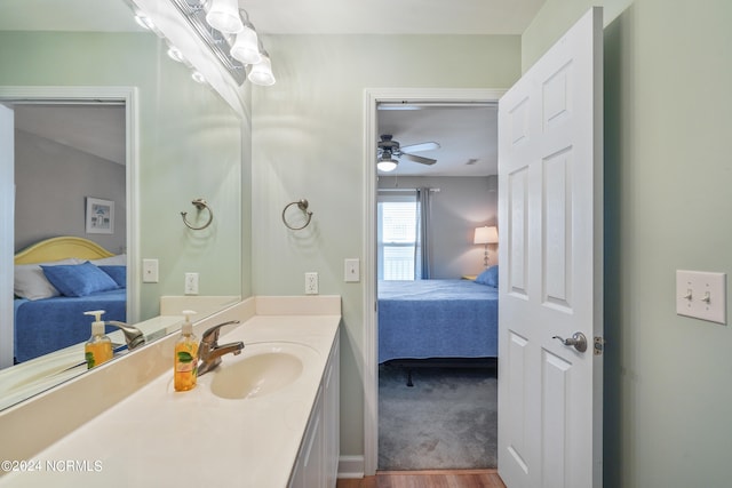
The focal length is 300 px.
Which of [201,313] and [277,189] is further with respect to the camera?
[277,189]

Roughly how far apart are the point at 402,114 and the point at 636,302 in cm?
229

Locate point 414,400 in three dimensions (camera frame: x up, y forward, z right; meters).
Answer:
(-1.25, 2.38, 0.39)

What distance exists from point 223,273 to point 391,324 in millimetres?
1596

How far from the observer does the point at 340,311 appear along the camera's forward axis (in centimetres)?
161

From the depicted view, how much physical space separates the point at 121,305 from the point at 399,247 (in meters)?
4.64

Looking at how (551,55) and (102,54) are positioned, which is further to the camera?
(551,55)

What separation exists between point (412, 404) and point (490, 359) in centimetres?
93

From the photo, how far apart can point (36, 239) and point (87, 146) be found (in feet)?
0.85

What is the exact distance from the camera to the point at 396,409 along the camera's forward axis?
2.25 m

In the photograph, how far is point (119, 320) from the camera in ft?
2.76

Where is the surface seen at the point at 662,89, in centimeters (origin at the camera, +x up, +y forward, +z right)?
(45, 87, 87)

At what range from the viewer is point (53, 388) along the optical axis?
63 centimetres

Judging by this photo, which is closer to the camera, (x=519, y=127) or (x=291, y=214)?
(x=519, y=127)

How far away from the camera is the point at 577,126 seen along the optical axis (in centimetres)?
102

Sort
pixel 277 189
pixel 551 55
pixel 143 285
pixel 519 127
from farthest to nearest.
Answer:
pixel 277 189 > pixel 519 127 > pixel 551 55 > pixel 143 285

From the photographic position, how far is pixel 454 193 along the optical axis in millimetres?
5309

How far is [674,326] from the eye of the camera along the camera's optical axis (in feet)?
2.77

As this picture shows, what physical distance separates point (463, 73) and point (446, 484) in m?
2.20

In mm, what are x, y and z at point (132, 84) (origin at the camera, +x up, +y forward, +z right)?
(470, 875, -687)

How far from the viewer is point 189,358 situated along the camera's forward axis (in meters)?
0.82

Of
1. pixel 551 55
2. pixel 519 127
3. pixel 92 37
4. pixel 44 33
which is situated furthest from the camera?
pixel 519 127

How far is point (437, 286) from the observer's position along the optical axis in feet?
11.8
